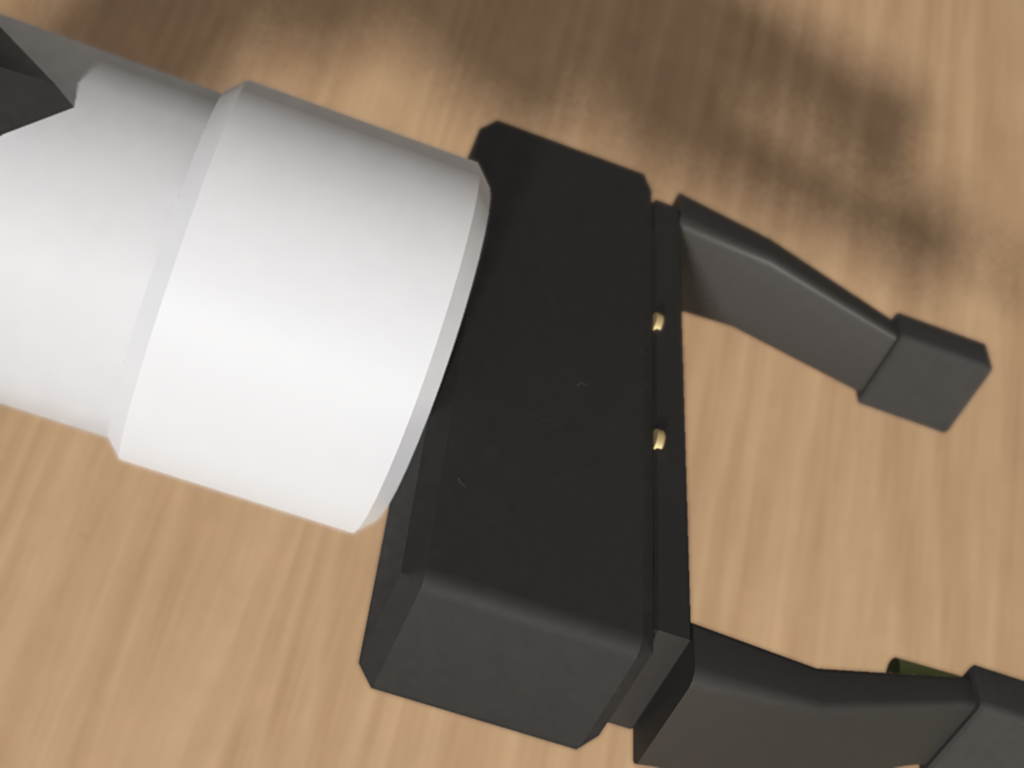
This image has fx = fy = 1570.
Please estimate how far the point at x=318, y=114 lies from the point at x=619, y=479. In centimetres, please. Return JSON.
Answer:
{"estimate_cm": 7.8}
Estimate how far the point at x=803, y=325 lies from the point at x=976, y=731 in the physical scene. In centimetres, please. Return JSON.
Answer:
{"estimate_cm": 10.7}
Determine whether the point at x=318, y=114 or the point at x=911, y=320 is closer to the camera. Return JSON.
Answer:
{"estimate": "point at x=318, y=114"}
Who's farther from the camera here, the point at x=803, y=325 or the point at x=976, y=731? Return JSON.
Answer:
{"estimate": "point at x=803, y=325"}
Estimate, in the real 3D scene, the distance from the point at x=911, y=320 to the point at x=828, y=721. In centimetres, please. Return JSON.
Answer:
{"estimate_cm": 11.9}
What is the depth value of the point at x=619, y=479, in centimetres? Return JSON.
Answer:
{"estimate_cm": 24.8}
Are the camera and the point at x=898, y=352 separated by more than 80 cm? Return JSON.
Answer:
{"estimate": false}
